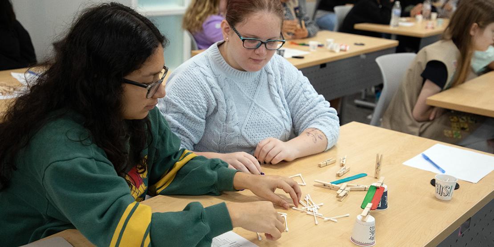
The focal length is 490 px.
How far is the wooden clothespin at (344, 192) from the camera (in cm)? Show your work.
Edges: (347, 184), (337, 200)
Real size ≈ 5.8 cm
Size in the image = sqrt((347 - 337)^2 + (200 - 184)^2) = 19 px
Distance = focal length * real size / size in the image = 490 * 5.8 / 19 = 149.6 cm
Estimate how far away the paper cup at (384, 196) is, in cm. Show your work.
Edges: (385, 184), (378, 210)
Real size ≈ 7.8 cm
Size in the image = sqrt((385 - 378)^2 + (210 - 184)^2) = 27 px
Distance = focal length * real size / size in the image = 490 * 7.8 / 27 = 141.6 cm
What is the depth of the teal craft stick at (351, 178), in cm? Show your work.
Edges: (332, 183), (367, 174)
Real size ≈ 12.1 cm
Size in the image = sqrt((367 - 332)^2 + (183 - 174)^2) = 36 px
Distance = focal length * real size / size in the image = 490 * 12.1 / 36 = 164.7 cm
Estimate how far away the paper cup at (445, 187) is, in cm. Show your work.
Edges: (444, 173), (444, 201)
Real size ≈ 8.3 cm
Size in the image = 201 - 173 = 28 px
Distance = focal length * real size / size in the image = 490 * 8.3 / 28 = 145.3 cm
